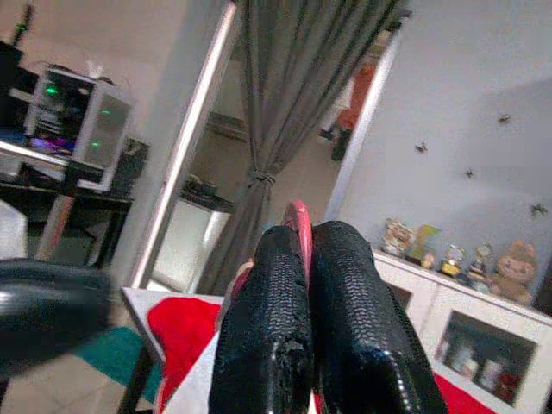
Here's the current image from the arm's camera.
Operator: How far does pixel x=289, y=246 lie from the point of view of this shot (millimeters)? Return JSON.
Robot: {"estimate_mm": 75}
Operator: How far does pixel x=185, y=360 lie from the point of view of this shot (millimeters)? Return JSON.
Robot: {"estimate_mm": 483}
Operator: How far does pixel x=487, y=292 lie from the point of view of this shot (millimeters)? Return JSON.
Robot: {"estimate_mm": 1100}
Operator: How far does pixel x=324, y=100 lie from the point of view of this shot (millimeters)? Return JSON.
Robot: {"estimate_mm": 1550}
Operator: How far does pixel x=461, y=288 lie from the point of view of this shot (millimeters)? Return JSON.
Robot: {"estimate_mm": 1090}
